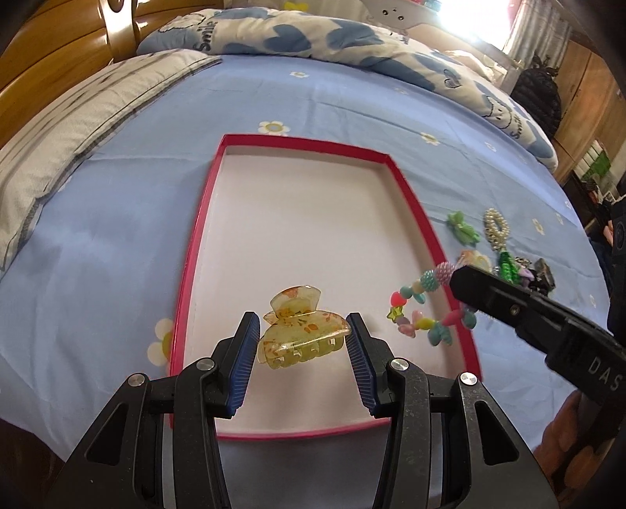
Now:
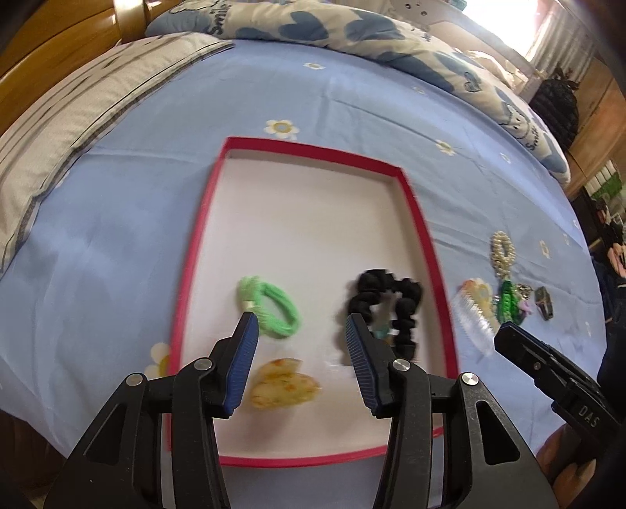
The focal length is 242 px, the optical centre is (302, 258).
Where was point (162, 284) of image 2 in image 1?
[166, 265]
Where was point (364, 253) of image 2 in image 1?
[361, 230]
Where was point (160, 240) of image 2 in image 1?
[163, 227]
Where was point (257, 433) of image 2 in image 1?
[269, 410]
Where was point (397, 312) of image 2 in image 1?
moved
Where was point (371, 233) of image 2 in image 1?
[366, 212]
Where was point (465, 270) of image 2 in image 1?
[461, 243]
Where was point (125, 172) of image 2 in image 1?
[127, 172]
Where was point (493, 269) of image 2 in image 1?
[489, 243]
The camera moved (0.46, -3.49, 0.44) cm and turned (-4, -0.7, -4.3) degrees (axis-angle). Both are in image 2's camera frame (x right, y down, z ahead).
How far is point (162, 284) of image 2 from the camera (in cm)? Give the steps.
Match in image 1: (166, 265)
Lens distortion: too large to triangulate
Estimated depth ≈ 16.8 cm
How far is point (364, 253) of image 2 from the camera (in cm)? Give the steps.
Match in image 1: (361, 230)
Lens distortion: small
Corrected for the turn = (361, 230) rotated by (4, 0.7, 4.3) degrees = (367, 217)
Parallax in y = 217 - 253 = -36 px
Pixels from centre = 217 - 258 = -41 px
Depth = (focal length · move down - pixels from centre · move ahead) / parallax = (242 · (-3.49) - (-41) · 0.44) / (-36) = (-844.58 - (-18.04)) / (-36) = -826.54 / (-36) = 23.0 cm
